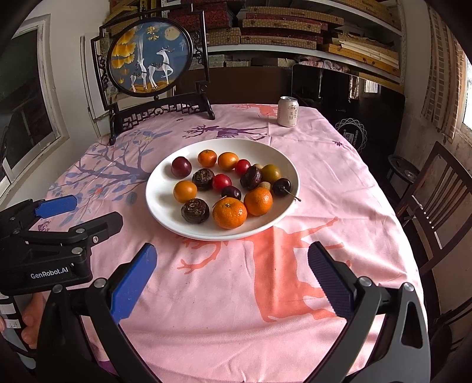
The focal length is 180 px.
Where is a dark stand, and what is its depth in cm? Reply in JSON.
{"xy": [150, 57], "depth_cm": 44.4}
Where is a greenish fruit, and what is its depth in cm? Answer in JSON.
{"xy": [270, 173], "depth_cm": 29.0}
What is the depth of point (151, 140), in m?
0.487
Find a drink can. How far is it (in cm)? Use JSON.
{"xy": [288, 111], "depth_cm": 49.5}
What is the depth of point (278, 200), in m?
0.275
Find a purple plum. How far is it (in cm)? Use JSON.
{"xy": [180, 166], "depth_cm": 32.1}
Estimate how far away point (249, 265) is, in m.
0.215
